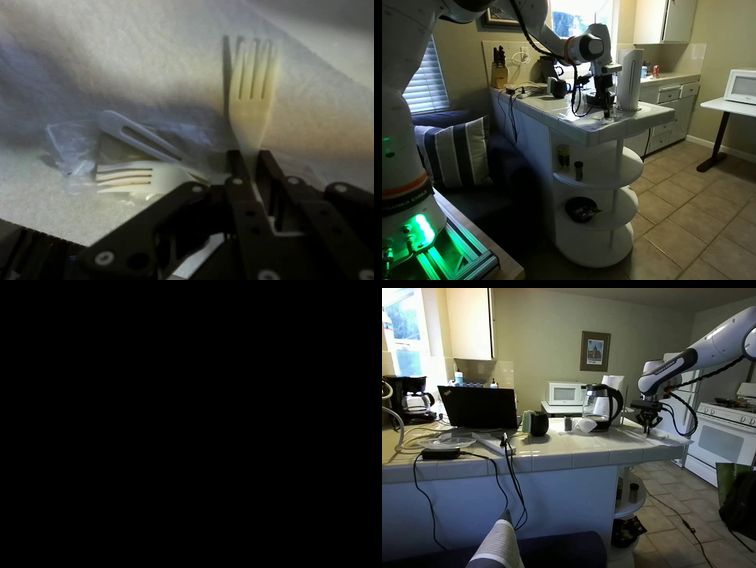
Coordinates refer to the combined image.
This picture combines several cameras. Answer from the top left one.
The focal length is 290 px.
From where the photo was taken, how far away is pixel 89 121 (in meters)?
0.138

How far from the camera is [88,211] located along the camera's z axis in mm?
162

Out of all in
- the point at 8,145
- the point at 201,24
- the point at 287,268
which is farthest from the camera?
the point at 8,145

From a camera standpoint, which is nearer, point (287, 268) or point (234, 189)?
point (287, 268)

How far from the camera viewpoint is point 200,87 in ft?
0.433

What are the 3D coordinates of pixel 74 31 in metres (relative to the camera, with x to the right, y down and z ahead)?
(-0.049, -0.047, 0.126)

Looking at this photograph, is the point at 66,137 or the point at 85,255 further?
the point at 66,137

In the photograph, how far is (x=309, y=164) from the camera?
5.91 inches

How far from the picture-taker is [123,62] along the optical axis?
4.93 inches

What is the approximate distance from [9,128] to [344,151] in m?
0.171

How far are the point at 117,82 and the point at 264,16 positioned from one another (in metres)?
0.070

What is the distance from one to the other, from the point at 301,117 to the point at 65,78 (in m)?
0.112

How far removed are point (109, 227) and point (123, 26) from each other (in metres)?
0.109

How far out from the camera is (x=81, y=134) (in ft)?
0.459

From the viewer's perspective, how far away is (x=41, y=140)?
153mm

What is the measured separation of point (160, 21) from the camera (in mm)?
119

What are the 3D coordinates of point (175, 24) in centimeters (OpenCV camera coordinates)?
(-0.5, -4.8, 11.9)
